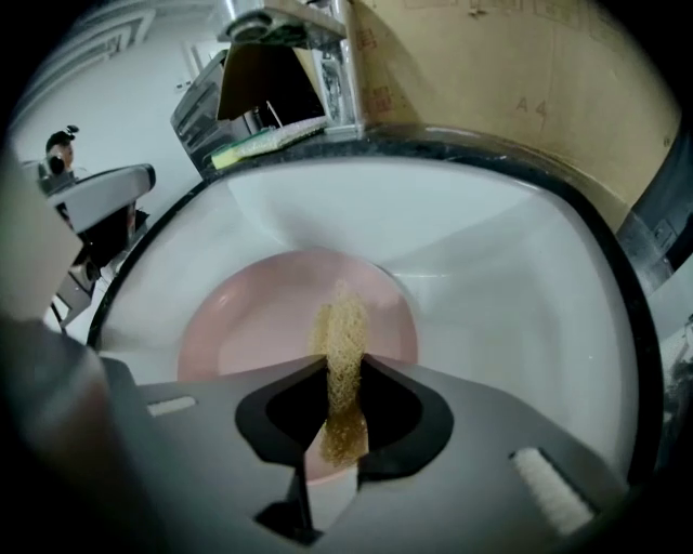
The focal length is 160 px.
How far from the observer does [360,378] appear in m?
0.090

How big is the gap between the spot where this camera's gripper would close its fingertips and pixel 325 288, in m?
0.114

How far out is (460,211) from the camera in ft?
0.394

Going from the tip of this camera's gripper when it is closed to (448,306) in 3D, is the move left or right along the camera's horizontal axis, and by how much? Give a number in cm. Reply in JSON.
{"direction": "right", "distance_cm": 11.0}

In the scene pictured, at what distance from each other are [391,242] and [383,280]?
4.3cm

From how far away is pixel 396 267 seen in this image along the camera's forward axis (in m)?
0.196

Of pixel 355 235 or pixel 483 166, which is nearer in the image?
pixel 483 166

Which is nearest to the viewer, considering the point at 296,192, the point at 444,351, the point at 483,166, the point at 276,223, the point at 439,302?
the point at 483,166

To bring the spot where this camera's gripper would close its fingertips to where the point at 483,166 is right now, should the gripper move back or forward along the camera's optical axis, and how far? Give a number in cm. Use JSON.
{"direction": "back", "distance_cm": 2.3}

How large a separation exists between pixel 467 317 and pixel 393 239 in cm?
11.0

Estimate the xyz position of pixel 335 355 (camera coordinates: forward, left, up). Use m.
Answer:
(0.092, 0.008, -0.049)

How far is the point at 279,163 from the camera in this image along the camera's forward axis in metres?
0.160

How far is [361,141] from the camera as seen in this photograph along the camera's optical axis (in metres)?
0.109

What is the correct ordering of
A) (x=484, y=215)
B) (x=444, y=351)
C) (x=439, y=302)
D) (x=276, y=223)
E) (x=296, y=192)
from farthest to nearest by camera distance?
(x=276, y=223), (x=296, y=192), (x=439, y=302), (x=444, y=351), (x=484, y=215)

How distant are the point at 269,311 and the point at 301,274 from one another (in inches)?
2.61

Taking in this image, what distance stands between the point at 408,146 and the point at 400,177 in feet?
0.095

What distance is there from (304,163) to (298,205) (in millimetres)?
56

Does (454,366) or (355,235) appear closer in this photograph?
(454,366)

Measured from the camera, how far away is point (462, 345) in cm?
12.8

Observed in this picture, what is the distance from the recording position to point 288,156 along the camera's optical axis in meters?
0.142

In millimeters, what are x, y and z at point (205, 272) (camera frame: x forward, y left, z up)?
(204, 219, 3)

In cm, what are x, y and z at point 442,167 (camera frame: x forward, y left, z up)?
(10.3, -7.3, 8.3)

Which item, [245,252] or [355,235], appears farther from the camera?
[245,252]

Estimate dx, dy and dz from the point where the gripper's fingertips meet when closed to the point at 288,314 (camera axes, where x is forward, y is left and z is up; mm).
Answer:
(93, 69, 1)

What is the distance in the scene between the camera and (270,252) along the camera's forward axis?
0.840 ft

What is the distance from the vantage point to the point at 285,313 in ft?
0.658
